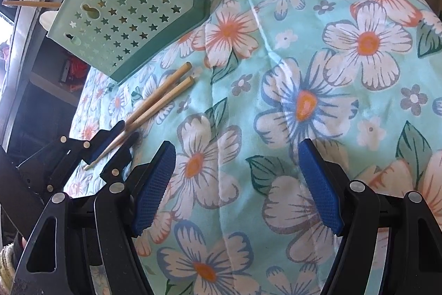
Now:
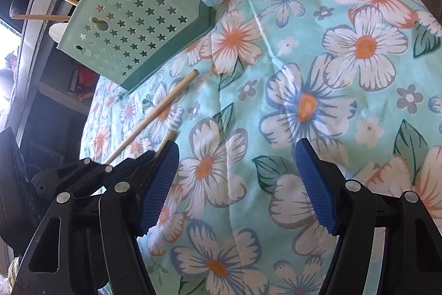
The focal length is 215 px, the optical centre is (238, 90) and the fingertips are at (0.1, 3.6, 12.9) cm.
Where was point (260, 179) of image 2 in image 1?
[254, 180]
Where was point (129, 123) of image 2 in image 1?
[117, 116]
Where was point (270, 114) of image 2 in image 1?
[266, 111]
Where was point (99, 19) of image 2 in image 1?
[90, 6]
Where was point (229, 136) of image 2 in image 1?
[222, 133]
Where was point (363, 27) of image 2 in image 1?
[366, 23]
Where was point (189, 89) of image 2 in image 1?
[181, 83]
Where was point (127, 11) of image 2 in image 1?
out of view
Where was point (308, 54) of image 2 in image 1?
[308, 48]
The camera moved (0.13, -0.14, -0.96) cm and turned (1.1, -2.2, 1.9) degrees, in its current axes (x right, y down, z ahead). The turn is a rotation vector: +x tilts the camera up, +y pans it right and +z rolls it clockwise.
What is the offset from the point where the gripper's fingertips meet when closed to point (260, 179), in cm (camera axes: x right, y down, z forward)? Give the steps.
In image 1: (254, 180)
Lens distortion: small
Corrected for the turn = (254, 180) rotated by (-1.1, 2.2, -1.9) degrees = (266, 185)
Disparity in x = 266 - 260 = 6 px, too small to triangulate
Depth by eye ≈ 12.5 cm
Right of the camera ≈ 1.4 cm
Down from the camera ≈ 5.5 cm
Offset = (right, down, depth) - fingertips = (1.4, 5.5, 12.5) - (0.1, 3.6, 12.9) = (1.3, 1.9, -0.4) cm
Between the fingers? maybe
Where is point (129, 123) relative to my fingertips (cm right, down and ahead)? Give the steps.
In image 1: (117, 116)
Lens distortion: too large to triangulate
Depth by eye ≈ 25.2 cm
Right of the camera ≈ -14.2 cm
Down from the camera ≈ 4.3 cm
Offset = (right, down, depth) - fingertips = (-14.2, 4.3, 25.2) - (0.1, 3.6, 12.9) = (-14.3, 0.7, 12.3) cm
Between the fingers? no
